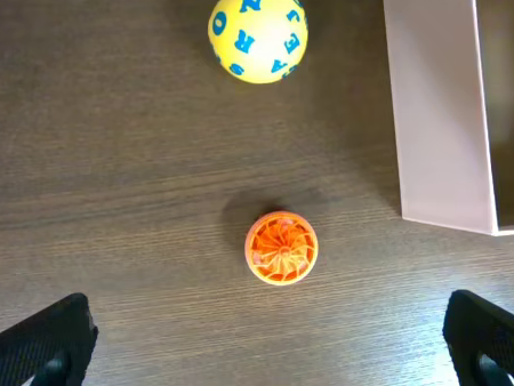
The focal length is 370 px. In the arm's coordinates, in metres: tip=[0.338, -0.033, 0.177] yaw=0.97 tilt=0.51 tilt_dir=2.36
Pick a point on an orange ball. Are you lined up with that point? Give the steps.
Orange ball: pixel (282, 248)
Going straight down, the gripper lands at: (247, 240)
Gap right in the image ≈ 0.025 m
Gap up in the image ≈ -0.005 m
Image right, in the arm's axes = (cos(yaw), sin(yaw)) = (cos(0.97), sin(0.97)) = (0.565, 0.825)
Image up, in the arm's axes = (-sin(yaw), cos(yaw)) = (-0.825, 0.565)
Move = gap right × image right + gap up × image up = 0.025 × (0.565, 0.825) + (-0.005) × (-0.825, 0.565) = (0.018, 0.018) m
New position = tip + move = (0.338, -0.033) + (0.018, 0.018) = (0.356, -0.015) m
Length of the move = √(0.018² + 0.018²) = 0.025 m
Lined up (within 0.02 m)? 0.025 ≥ 0.02, so no
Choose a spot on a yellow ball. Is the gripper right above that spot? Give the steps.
Yellow ball: pixel (257, 31)
Going straight down, the gripper lands at: (247, 240)
Gap right in the image ≈ 0.004 m
Gap up in the image ≈ 0.131 m
Image right, in the arm's axes = (cos(yaw), sin(yaw)) = (cos(0.97), sin(0.97)) = (0.565, 0.825)
Image up, in the arm's axes = (-sin(yaw), cos(yaw)) = (-0.825, 0.565)
Move = gap right × image right + gap up × image up = 0.004 × (0.565, 0.825) + 0.131 × (-0.825, 0.565) = (-0.106, 0.077) m
New position = tip + move = (0.338, -0.033) + (-0.106, 0.077) = (0.232, 0.044) m
Length of the move = √((-0.106)² + 0.077²) = 0.131 m
Lined up (within 0.02 m)? 0.131 ≥ 0.02, so no
